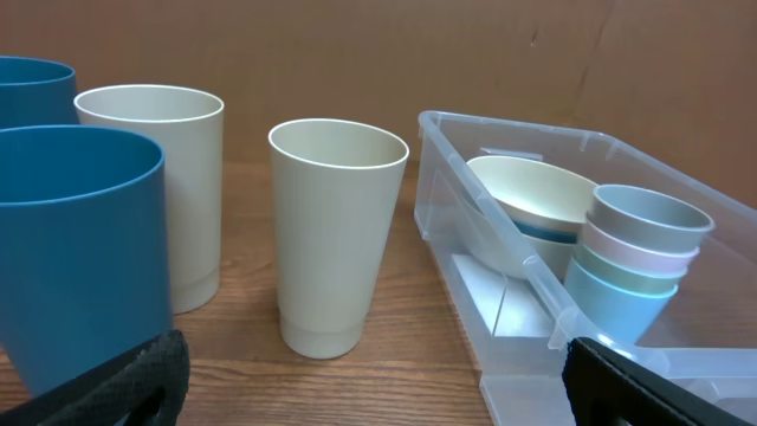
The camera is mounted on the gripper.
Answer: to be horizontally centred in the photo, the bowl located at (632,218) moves left.
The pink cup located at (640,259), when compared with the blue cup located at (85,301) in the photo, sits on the right.
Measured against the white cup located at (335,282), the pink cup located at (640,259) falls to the right in the image.
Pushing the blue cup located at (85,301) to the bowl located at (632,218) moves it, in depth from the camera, farther
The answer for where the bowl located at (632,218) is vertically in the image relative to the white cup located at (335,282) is up.
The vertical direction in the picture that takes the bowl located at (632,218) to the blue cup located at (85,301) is down.
